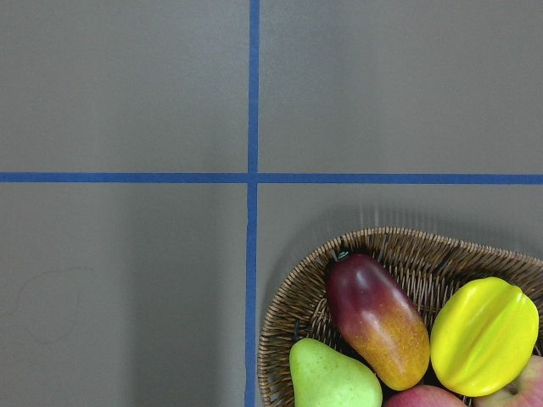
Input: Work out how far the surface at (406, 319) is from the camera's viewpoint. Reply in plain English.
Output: I'd say 12.5 inches.
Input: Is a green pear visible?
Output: yes
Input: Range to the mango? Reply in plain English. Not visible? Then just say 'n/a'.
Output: Around 12.4 inches.
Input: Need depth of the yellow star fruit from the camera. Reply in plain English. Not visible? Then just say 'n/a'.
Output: 12.5 inches or so.
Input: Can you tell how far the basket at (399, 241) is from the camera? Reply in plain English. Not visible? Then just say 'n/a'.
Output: 13.8 inches or so.
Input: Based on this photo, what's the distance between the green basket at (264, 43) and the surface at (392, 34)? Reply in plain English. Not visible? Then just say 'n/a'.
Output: n/a
